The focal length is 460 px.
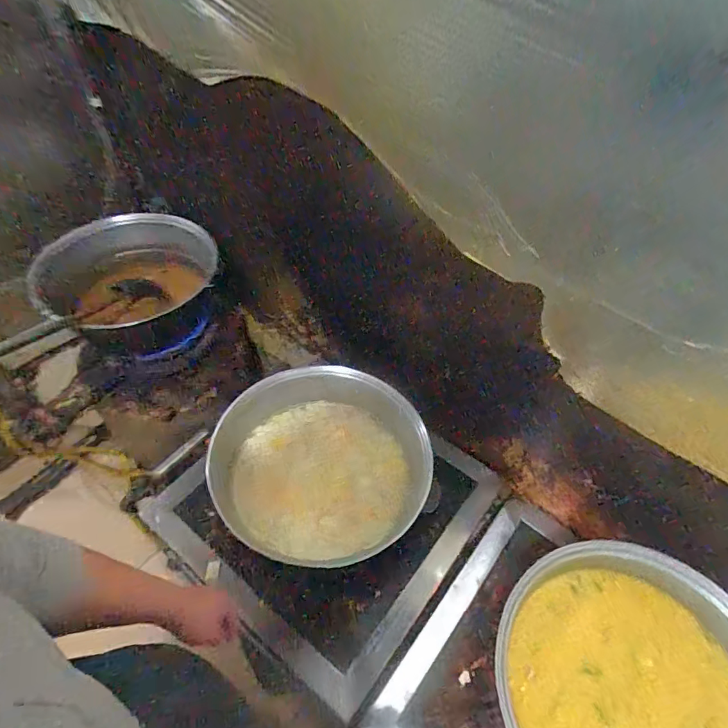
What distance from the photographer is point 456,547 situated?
104.9cm

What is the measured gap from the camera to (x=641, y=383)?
763mm

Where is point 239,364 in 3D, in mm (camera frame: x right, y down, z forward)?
(-310, 1, 1144)

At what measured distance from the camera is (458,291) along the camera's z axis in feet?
2.731

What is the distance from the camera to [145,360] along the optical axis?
1128 mm

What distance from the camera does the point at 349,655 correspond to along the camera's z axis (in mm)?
859

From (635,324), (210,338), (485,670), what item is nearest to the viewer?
(635,324)

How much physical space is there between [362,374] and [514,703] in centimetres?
64.9

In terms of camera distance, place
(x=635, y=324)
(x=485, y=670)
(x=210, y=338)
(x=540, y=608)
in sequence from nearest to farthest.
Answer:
(x=635, y=324), (x=540, y=608), (x=485, y=670), (x=210, y=338)

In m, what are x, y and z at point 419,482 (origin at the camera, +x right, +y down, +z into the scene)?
(0.115, 0.250, 0.961)

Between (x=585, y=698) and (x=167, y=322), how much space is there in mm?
1081

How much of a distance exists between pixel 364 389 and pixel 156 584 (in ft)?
1.888

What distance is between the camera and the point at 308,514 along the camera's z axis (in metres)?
0.977

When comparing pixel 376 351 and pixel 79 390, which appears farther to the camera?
pixel 79 390

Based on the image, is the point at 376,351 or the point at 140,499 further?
the point at 140,499

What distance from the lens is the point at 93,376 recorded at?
44.18 inches

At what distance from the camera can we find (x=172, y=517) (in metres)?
1.037

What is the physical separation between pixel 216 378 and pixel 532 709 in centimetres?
93.9

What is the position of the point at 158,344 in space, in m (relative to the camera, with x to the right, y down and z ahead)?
(-0.495, -0.045, 1.103)

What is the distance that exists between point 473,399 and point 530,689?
1.770 ft

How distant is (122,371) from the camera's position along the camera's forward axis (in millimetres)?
1135

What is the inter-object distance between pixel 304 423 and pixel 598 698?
73.3 centimetres

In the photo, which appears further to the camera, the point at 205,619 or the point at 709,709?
the point at 709,709
